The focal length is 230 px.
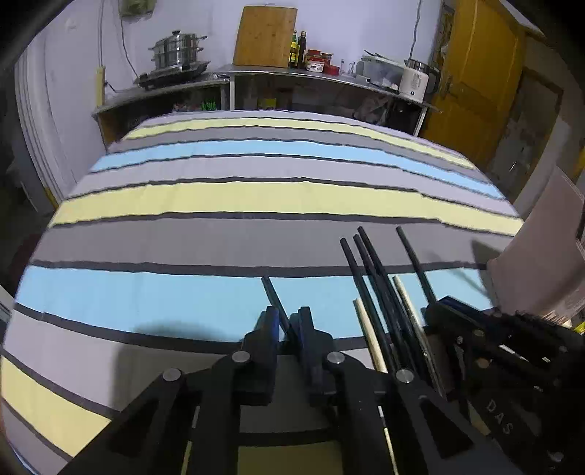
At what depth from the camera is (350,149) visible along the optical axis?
276mm

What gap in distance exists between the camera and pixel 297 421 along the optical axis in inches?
3.62

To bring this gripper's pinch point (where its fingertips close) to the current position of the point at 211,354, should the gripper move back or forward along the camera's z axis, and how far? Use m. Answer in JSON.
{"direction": "back", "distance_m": 0.021}

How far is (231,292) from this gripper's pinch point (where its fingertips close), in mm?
37

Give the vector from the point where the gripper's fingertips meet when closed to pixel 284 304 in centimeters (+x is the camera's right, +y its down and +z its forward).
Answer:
(-0.3, -0.5, 0.2)

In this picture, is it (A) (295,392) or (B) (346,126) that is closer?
(A) (295,392)

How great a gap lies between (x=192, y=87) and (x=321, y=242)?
3.604 ft

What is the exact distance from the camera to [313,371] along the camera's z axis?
0.242ft

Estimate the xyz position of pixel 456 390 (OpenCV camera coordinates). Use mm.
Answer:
(112, 91, 99)

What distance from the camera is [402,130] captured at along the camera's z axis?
1.150 meters

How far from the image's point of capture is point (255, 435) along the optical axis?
3.35 inches

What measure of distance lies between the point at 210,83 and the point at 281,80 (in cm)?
49.8

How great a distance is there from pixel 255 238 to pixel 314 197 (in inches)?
2.80

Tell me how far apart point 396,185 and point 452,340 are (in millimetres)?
183

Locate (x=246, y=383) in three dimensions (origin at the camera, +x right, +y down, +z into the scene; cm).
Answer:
(-1.5, 4.6, 7.0)

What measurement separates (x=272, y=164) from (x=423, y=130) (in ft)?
4.547

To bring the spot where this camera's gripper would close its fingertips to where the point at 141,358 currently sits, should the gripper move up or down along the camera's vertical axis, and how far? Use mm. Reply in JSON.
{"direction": "down", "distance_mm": 25}

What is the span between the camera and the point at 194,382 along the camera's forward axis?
6.7 centimetres

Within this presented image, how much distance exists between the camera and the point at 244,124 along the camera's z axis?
11.97 inches

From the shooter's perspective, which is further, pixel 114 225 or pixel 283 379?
pixel 114 225

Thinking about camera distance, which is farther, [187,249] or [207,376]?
[187,249]

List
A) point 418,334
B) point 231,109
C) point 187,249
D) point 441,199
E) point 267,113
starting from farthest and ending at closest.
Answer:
point 231,109 → point 267,113 → point 441,199 → point 187,249 → point 418,334

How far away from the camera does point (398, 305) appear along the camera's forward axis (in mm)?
137

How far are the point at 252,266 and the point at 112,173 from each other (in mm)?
235

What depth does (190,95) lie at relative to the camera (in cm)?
79.6

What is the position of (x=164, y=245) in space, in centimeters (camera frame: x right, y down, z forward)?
(-9.3, -0.8, 14.9)

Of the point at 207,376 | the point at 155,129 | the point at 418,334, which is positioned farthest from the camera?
the point at 155,129
